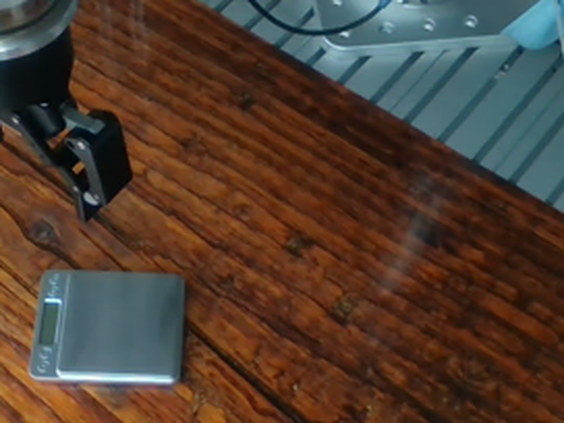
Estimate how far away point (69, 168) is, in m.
0.58
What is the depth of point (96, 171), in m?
0.56
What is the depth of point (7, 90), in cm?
51.8
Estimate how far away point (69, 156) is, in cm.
58.0
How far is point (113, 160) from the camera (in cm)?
56.5
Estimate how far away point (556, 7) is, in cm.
85.2
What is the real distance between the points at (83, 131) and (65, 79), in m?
0.03
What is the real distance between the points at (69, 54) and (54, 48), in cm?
2.1
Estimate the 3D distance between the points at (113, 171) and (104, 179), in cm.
1.9
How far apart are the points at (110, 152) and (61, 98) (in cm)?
4.2
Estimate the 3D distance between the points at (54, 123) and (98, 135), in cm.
2.9
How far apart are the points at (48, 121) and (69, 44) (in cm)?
4.6
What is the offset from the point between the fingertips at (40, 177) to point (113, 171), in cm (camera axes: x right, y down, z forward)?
5.6, 0.2, -6.5
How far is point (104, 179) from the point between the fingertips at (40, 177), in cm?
9.8
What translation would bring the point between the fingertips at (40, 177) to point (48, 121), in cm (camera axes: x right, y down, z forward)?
2.3, -2.3, -9.7
